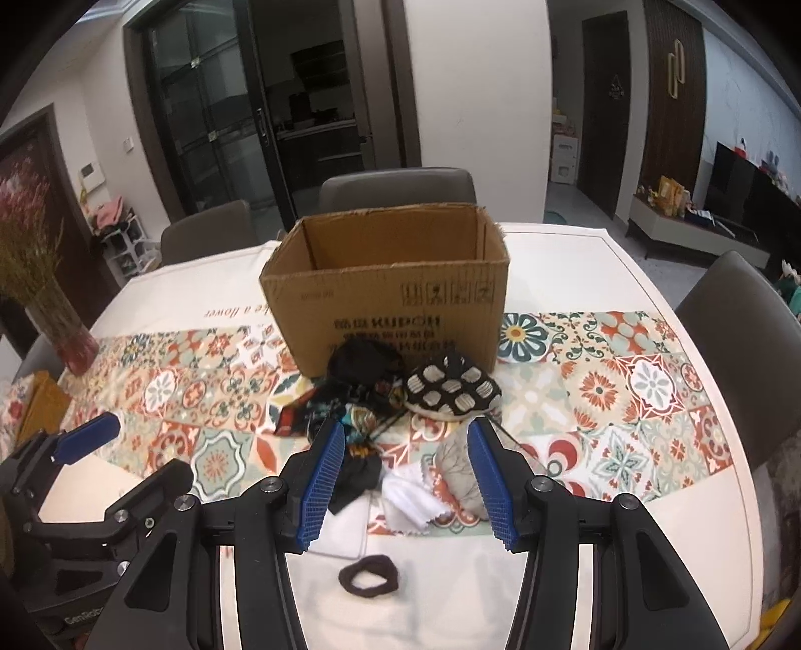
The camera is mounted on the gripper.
[request] What would you say the width of the black-and-white spotted pouch is?
(A) 7 inches (B) 1 inch (C) 2 inches (D) 3 inches
[reply] (D)
[request] Check which of the black-and-white spotted pouch and the cardboard box seen at (415, 278) is farther from the camera.
(A) the black-and-white spotted pouch (B) the cardboard box
[reply] (A)
